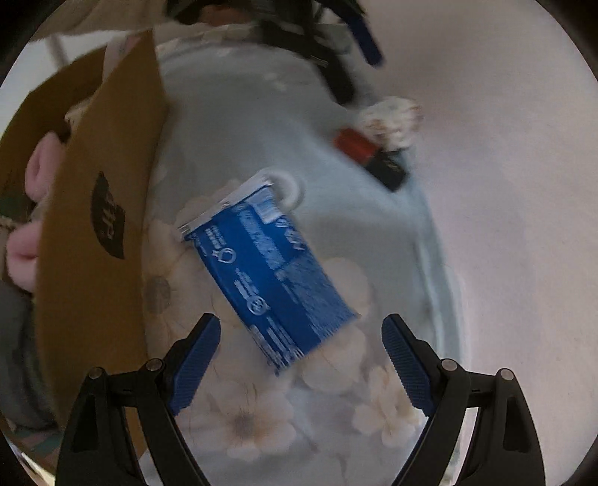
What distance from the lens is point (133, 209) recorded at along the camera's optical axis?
0.417 feet

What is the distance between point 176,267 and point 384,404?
19.2 centimetres

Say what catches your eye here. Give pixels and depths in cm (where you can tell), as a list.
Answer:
- open cardboard box (101, 209)
- toy (392, 120): 17.2 cm
- blue packet (269, 269): 13.6 cm

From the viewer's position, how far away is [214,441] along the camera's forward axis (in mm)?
116

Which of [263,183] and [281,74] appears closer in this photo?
[263,183]

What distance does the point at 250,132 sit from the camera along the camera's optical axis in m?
0.182

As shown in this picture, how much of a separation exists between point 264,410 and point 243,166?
0.184 meters

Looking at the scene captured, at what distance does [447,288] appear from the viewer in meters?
0.171

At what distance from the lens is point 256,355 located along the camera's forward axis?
0.462 ft

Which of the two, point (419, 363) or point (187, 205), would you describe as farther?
point (187, 205)

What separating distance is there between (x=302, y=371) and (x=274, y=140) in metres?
0.187

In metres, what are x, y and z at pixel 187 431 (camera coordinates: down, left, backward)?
(0.128, 0.081, -0.114)

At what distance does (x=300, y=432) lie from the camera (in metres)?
0.132

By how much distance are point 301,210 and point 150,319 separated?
0.136 metres

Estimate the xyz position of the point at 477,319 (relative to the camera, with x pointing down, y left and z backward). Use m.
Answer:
(0.053, -0.145, -0.141)

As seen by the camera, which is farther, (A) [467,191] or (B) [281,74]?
(B) [281,74]

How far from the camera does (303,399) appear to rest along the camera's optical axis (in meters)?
0.139

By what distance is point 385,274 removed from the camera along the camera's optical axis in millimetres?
175
